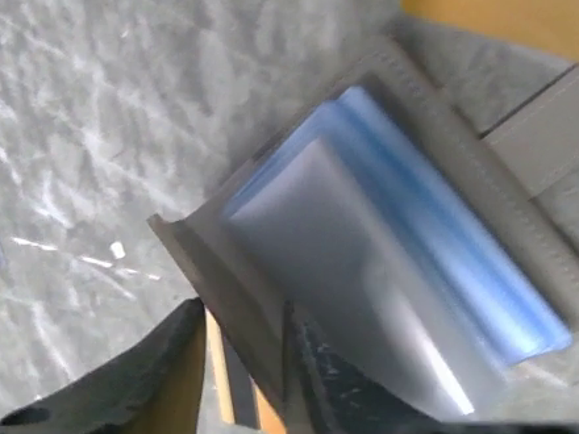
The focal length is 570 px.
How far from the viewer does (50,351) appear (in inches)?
11.06

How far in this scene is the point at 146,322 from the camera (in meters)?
0.245

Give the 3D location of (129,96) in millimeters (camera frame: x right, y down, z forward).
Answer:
(-57, -43, 204)

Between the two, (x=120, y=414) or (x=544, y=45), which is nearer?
(x=120, y=414)

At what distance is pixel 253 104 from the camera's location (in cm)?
18.6

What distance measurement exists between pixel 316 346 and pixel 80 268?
0.172 m

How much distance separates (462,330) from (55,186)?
0.557ft

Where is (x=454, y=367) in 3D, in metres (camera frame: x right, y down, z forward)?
(0.047, 0.043, 0.161)

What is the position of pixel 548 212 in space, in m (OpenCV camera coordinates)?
(0.073, -0.001, 0.164)

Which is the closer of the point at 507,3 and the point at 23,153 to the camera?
the point at 507,3

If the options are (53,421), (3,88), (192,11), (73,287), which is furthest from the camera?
(73,287)

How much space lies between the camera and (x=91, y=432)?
6.2cm

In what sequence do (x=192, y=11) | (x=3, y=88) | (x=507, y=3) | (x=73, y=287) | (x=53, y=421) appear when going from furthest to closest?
(x=73, y=287), (x=3, y=88), (x=192, y=11), (x=507, y=3), (x=53, y=421)

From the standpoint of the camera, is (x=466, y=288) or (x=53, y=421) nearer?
(x=53, y=421)

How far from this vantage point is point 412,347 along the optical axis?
16.4 cm

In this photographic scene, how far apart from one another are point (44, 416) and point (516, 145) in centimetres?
13.7

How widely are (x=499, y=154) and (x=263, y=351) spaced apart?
0.287ft

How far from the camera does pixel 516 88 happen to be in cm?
15.5

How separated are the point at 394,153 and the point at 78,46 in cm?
12.2

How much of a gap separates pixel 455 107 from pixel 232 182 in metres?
0.075

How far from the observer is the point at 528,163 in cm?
16.0

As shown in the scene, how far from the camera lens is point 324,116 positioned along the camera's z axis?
6.40 inches

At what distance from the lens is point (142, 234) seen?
22.6 centimetres
